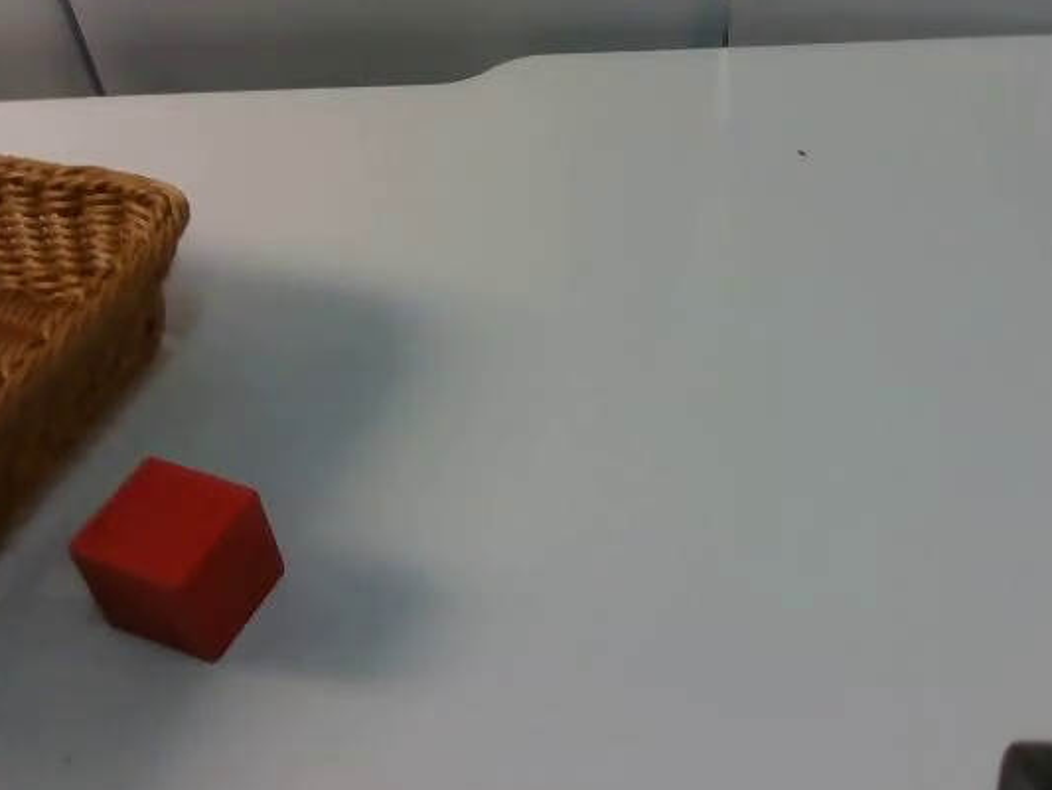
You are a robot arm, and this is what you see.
In the real world, how wide is the cube?
A) 31 mm B) 68 mm
Answer: B) 68 mm
How far away from the viewer does the cube sit?
A) 428 mm B) 2505 mm C) 771 mm D) 1390 mm
Answer: A) 428 mm
